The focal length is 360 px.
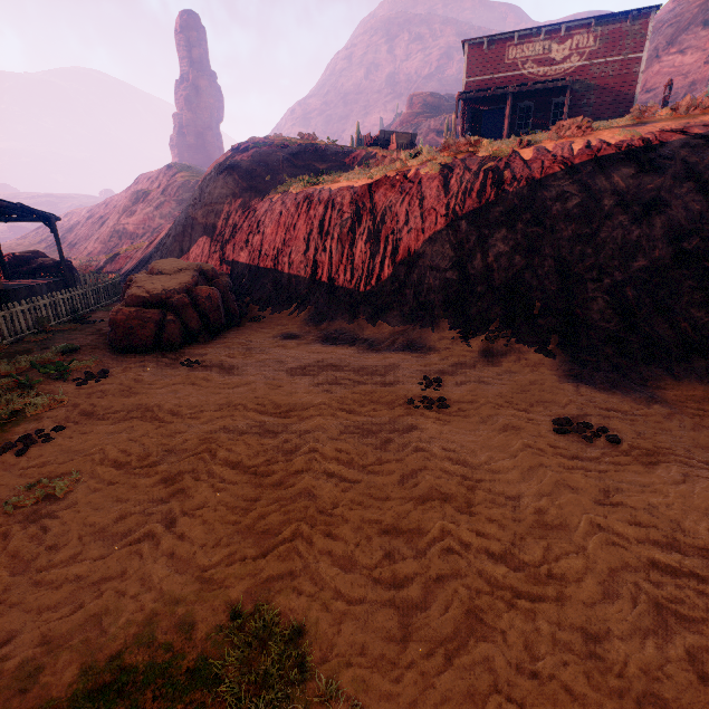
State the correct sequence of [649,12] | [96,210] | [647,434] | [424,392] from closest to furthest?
[647,434]
[424,392]
[649,12]
[96,210]

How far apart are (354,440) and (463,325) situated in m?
5.57

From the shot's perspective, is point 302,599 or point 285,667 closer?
point 285,667

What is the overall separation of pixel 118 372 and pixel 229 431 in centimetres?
402

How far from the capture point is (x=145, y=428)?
5269 mm

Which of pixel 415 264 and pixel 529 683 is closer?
pixel 529 683

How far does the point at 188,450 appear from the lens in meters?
4.75

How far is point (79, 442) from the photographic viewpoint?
4.93 m

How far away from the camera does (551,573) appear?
295 centimetres

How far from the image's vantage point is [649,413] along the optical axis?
5.60m

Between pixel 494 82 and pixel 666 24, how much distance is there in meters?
45.0

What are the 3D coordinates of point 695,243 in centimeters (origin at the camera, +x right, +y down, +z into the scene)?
(759, -247, 795)

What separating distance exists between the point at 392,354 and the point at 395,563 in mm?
5726

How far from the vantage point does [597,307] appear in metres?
8.22

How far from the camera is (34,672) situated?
2324 mm

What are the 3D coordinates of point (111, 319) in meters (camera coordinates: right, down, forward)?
(-5.77, -0.82, 8.49)

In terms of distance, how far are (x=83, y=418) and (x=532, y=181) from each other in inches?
468

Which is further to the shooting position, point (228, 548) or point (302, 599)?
point (228, 548)

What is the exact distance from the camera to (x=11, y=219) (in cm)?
1534

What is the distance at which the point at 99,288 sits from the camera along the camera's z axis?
14717 mm

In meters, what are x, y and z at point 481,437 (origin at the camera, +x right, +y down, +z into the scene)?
(1.76, 1.14, 4.94)

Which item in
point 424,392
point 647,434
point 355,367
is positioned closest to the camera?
point 647,434

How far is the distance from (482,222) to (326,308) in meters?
5.34
